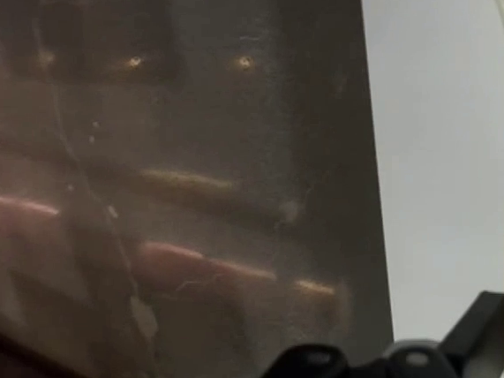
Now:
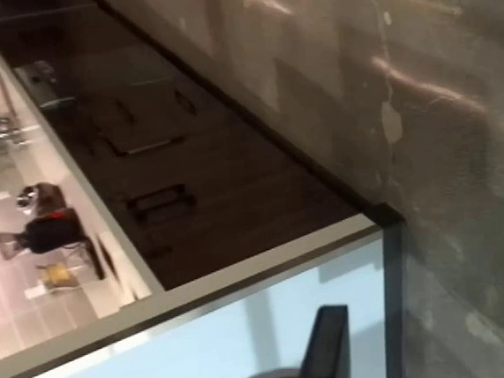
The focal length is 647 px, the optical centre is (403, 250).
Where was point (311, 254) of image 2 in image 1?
out of view
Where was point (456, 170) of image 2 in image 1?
[220, 354]
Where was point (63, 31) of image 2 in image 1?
out of view
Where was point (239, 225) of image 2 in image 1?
out of view
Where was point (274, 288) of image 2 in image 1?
out of view
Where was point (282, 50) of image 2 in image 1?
[15, 261]
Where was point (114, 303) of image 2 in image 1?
out of view
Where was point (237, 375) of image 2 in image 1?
out of view
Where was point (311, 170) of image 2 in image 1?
out of view
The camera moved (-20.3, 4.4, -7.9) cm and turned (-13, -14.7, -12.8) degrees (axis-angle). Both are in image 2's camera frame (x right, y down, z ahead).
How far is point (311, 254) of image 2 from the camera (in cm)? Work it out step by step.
In image 1: out of view, so can't triangulate
Depth ≈ 220.5 cm
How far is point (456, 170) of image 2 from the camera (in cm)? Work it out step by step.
In image 1: (220, 354)
Lens distortion: small
Without the rotation = (220, 354) rotated by (13, 14.7, 12.8) degrees = (389, 182)
Disparity in x = 389 - 456 = -67 px
Pixels from centre = 389 - 403 = -14 px
Depth = (focal length × move right - pixels from centre × move ahead) / disparity = (647 × (-20.3) - (-14) × (-7.9)) / (-67) = (-13134.1 - 110.6) / (-67) = -13244.7 / (-67) = 197.7 cm
